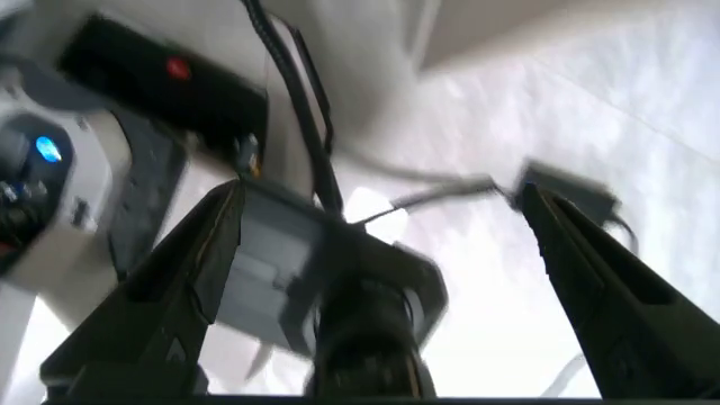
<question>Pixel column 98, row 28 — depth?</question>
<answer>Around 0.495 m.</answer>
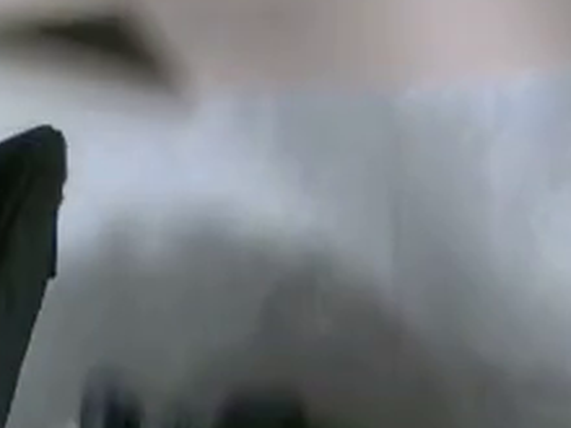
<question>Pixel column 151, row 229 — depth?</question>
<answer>Around 0.735 m.</answer>
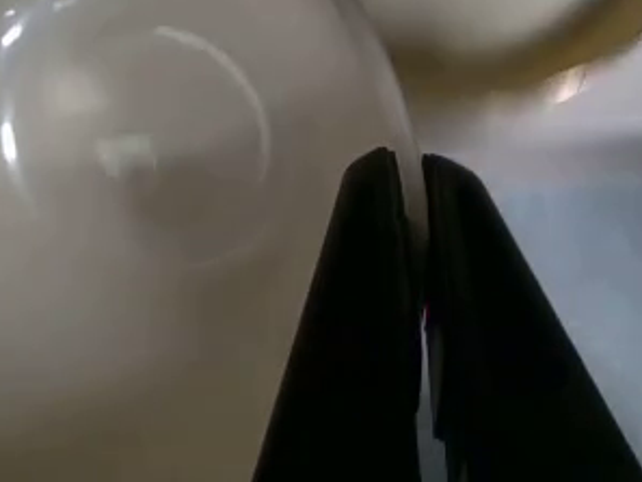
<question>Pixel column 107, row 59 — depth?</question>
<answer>Around 0.181 m.</answer>
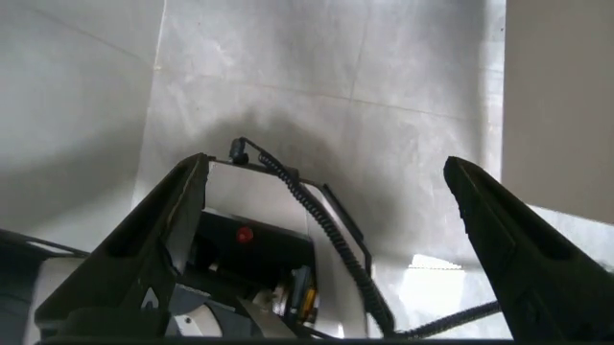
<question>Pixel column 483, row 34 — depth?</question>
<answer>Around 0.683 m.</answer>
